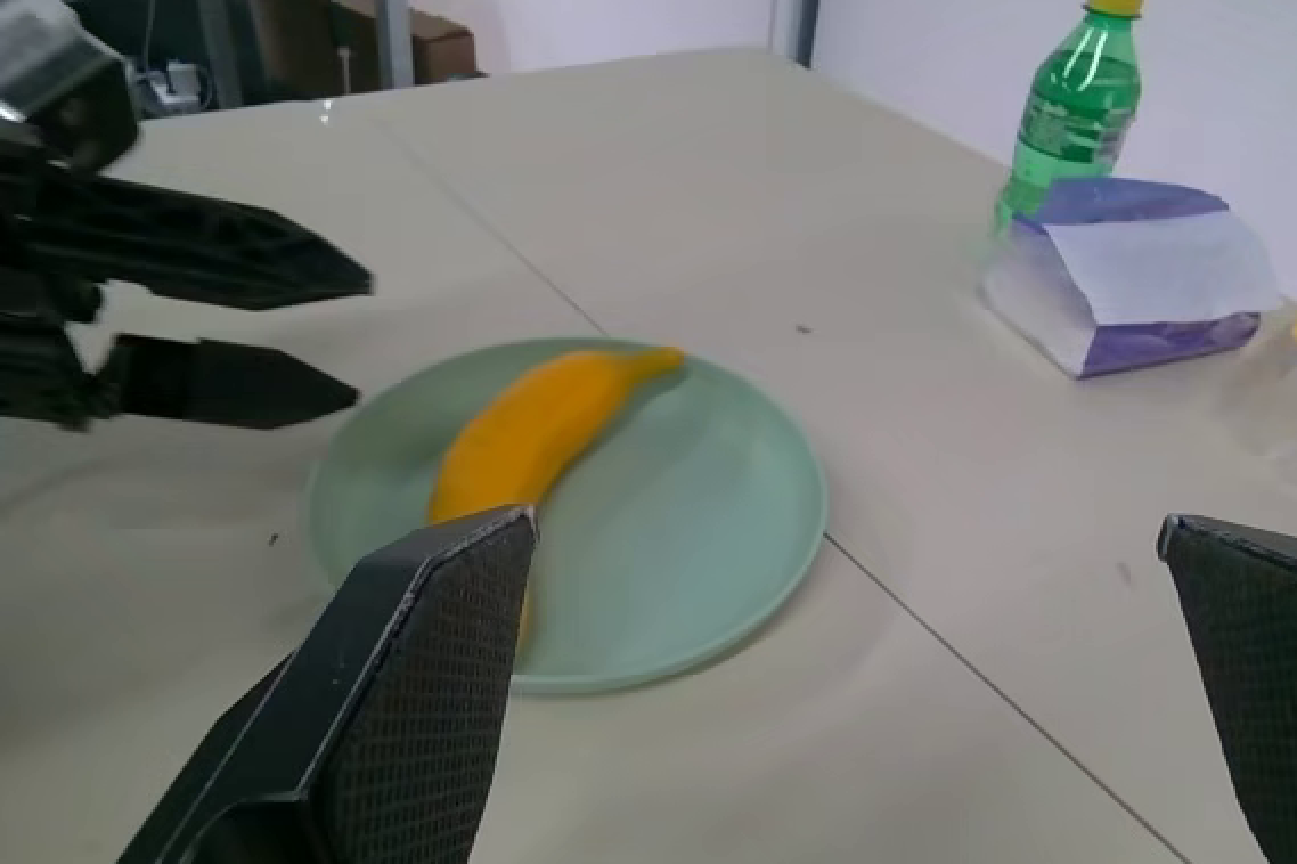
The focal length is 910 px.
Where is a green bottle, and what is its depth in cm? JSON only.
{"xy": [1086, 83], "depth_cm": 51.8}
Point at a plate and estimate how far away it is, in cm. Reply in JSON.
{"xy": [687, 525], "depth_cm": 36.2}
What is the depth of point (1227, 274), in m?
0.482
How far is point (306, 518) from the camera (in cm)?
33.1
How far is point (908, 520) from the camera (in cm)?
38.1
